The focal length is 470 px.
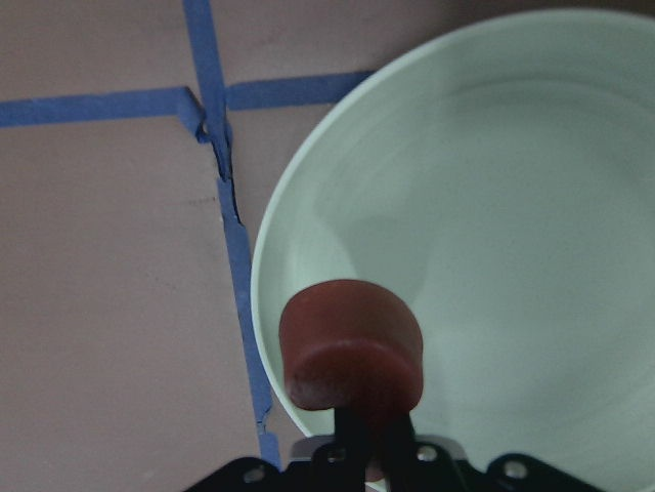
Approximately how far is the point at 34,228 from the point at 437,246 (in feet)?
0.569

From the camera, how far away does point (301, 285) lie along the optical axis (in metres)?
0.194

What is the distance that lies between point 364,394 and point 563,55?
0.120 m

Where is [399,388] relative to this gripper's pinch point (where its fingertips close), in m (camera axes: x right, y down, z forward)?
(0.007, -0.019, -0.029)

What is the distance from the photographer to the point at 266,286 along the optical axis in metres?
0.181

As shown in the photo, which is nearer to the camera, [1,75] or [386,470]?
[386,470]

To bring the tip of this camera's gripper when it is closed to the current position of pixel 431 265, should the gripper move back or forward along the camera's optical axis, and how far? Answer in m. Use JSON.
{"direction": "forward", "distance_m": 0.030}

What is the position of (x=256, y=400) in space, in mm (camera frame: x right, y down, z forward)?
(-36, 74, 230)

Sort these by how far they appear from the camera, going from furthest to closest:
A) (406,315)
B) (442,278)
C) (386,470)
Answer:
(442,278) > (406,315) > (386,470)

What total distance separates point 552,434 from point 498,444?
0.024 m

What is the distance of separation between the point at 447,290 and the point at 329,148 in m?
0.078

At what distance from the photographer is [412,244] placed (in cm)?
18.8

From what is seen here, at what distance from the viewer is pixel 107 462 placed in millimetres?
256

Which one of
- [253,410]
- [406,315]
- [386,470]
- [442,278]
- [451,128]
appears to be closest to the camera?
[386,470]

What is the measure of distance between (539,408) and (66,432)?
23.8 centimetres

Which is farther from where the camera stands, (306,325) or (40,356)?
(40,356)

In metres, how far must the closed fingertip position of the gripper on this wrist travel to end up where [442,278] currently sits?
0.064

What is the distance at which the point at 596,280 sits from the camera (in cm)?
18.7

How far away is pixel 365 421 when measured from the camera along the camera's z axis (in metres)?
0.133

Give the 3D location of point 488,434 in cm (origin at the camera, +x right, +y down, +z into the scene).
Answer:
(7.2, 8.5, 21.7)

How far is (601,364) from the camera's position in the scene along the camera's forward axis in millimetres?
200

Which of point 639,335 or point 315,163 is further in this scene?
point 639,335

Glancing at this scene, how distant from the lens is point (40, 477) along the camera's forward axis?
264mm

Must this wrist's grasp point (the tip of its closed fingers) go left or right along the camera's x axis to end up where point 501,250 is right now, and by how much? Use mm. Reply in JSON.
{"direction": "right", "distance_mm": 55}

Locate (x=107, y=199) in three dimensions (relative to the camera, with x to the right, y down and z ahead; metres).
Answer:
(-0.093, -0.020, 0.199)

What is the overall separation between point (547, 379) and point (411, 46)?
0.149m

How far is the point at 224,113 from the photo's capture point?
0.180 meters
